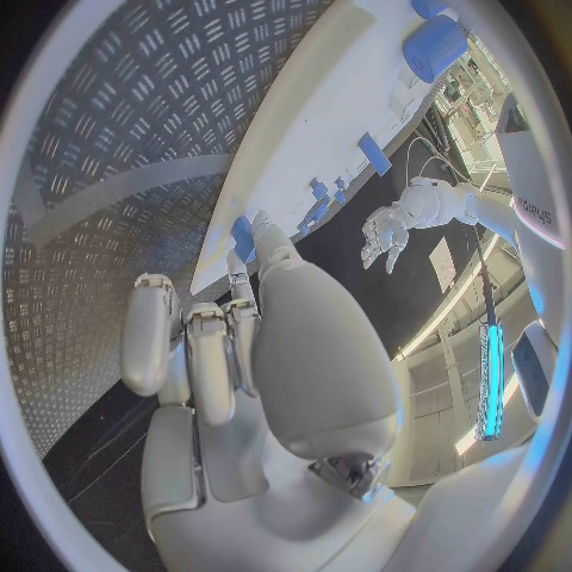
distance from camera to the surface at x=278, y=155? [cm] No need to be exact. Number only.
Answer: 7
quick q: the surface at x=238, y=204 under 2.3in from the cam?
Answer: no
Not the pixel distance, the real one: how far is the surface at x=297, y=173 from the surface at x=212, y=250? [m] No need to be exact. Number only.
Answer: 0.09
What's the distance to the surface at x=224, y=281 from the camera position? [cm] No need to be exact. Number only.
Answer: 24
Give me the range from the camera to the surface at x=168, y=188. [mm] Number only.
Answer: 60
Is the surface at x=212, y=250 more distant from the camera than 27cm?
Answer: no
